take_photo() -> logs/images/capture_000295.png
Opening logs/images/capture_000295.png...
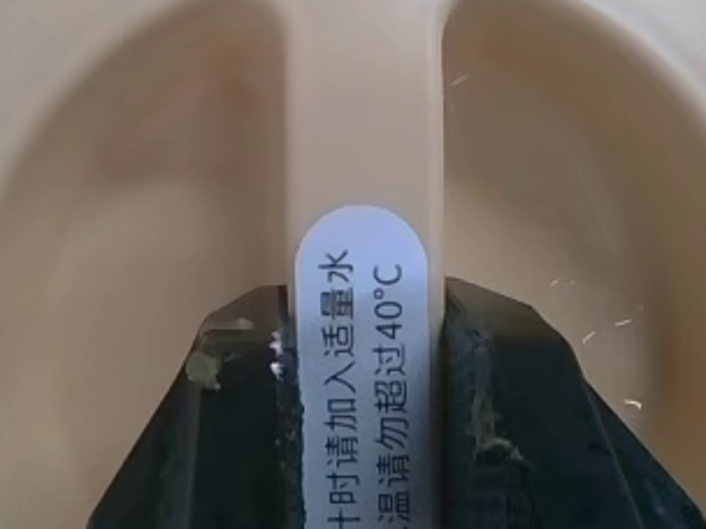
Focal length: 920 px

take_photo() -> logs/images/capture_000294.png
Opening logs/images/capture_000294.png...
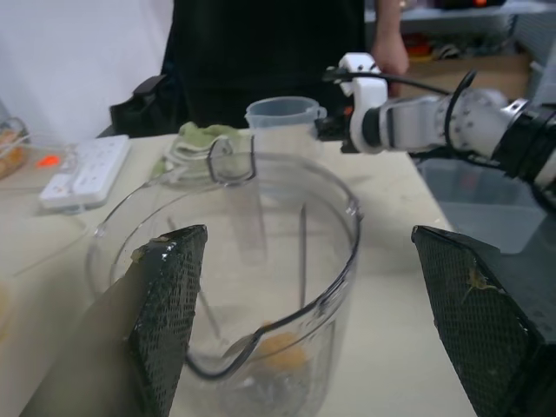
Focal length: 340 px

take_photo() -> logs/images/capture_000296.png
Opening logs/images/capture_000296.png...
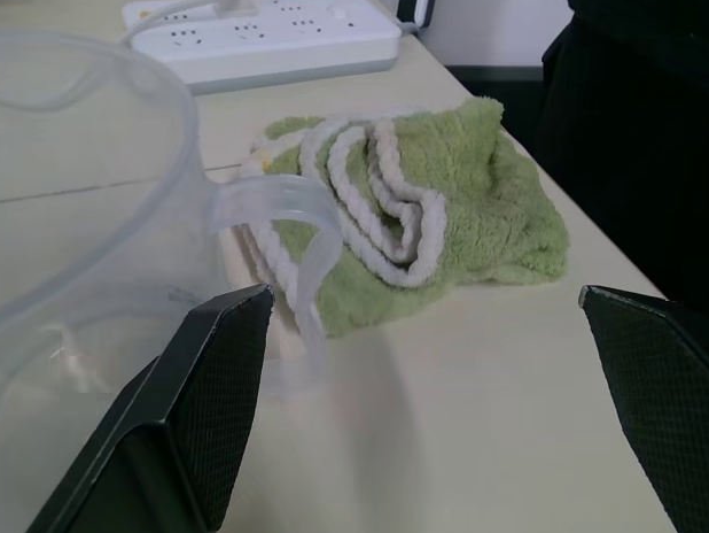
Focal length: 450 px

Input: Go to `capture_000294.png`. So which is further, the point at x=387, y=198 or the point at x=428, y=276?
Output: The point at x=387, y=198.
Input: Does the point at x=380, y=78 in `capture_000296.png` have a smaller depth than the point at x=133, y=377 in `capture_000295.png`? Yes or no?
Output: No.
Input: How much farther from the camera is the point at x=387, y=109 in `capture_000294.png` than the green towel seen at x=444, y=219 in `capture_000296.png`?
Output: 19.0 centimetres.
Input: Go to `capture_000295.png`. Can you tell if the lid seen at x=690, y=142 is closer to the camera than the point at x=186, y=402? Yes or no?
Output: No.
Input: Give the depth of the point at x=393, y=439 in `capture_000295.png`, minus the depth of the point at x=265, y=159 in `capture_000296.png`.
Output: -13.0 centimetres.
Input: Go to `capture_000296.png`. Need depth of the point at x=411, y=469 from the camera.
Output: 15.3 centimetres.
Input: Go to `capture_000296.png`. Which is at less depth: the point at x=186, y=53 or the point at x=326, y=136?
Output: The point at x=326, y=136.
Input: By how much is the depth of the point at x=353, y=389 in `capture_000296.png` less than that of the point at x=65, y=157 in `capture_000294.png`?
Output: 45.6 centimetres.
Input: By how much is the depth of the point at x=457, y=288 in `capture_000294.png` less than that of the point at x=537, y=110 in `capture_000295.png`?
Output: 3.9 centimetres.
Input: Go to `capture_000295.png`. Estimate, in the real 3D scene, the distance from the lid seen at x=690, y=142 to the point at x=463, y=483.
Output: 5.0 centimetres.
